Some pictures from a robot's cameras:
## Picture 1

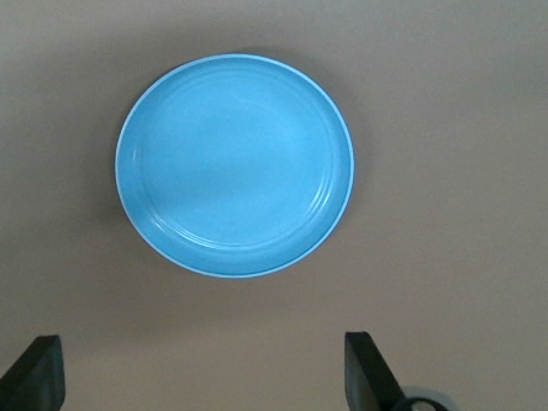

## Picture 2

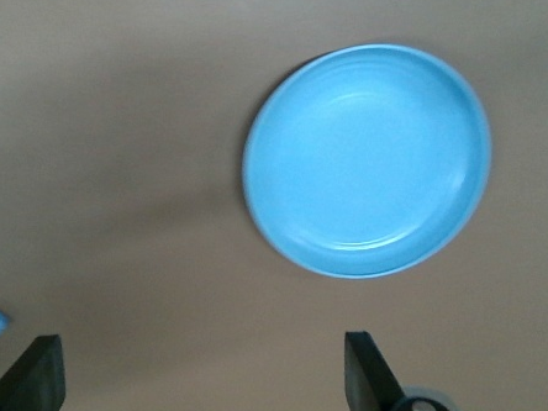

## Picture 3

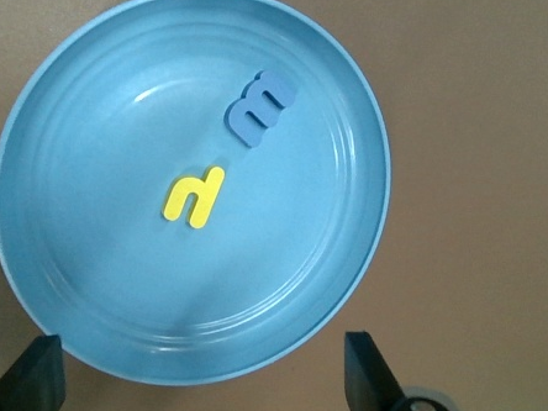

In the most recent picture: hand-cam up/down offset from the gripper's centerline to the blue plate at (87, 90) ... Up: 9 cm.
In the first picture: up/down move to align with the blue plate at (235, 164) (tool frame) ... Up: 3 cm.
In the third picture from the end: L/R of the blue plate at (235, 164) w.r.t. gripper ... Right.
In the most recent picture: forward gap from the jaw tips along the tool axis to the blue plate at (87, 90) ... 7 cm.
